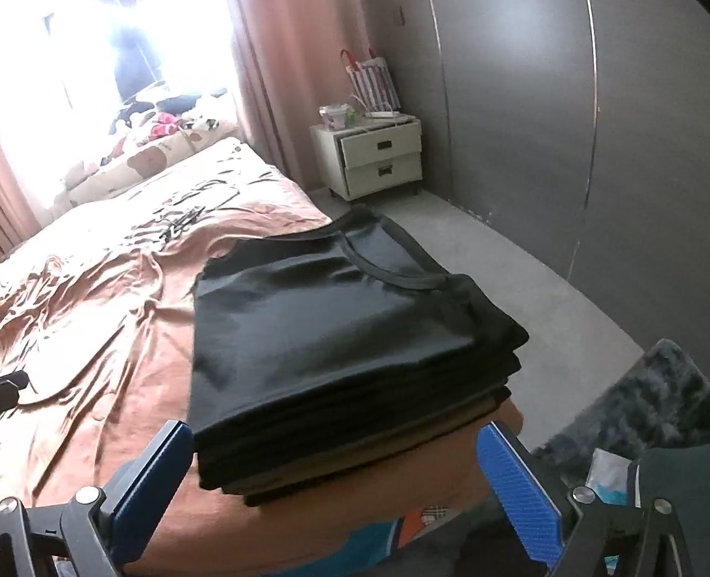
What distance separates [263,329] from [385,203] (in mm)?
1720

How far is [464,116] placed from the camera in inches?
56.71

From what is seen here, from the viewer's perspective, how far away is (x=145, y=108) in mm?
1555

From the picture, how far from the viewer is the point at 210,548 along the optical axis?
0.26 meters

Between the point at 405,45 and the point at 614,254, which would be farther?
the point at 405,45

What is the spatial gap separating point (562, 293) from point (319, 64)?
165.7cm

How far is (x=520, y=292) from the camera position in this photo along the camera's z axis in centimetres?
119.9

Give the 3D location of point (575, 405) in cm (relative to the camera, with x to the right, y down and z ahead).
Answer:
(62.9, 31.0, 78.8)

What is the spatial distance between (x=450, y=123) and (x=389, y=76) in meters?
0.53

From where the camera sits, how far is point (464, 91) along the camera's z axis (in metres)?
1.36

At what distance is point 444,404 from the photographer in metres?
0.30

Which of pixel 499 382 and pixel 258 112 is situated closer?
pixel 499 382

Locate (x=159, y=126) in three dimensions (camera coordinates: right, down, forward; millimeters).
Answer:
(-1118, -984, 1631)

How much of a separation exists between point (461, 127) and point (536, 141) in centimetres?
43.6

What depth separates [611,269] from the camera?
1056 mm

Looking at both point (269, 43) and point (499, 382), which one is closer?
point (499, 382)

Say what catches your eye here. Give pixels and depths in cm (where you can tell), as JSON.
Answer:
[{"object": "white nightstand", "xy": [372, 158], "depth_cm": 168.7}, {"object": "dark fluffy rug", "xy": [669, 394]}]

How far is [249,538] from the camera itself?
0.27 meters
